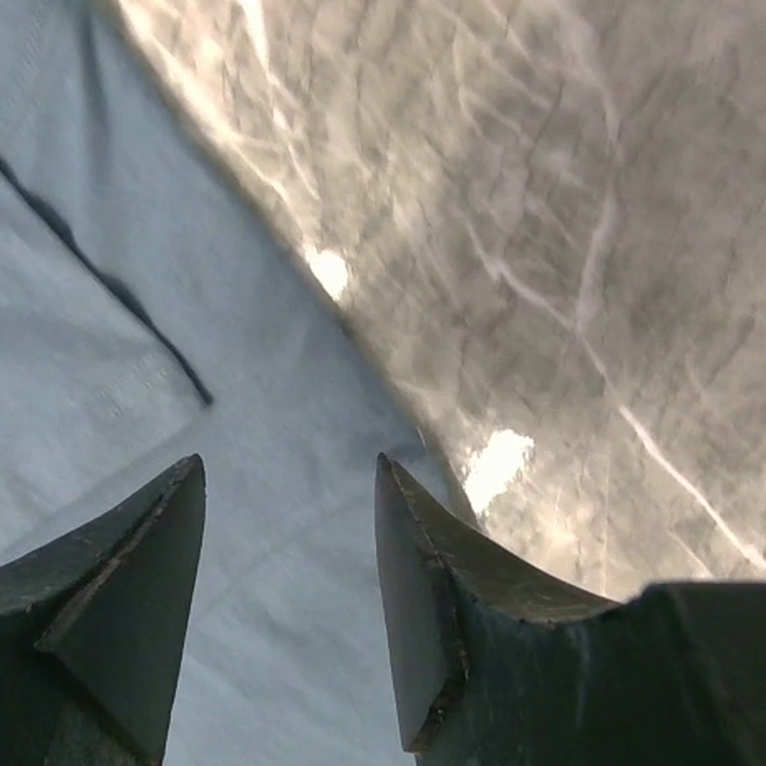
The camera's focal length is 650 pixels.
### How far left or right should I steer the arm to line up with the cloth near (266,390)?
0.3 in left

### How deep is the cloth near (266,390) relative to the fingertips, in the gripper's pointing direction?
about 1.4 in

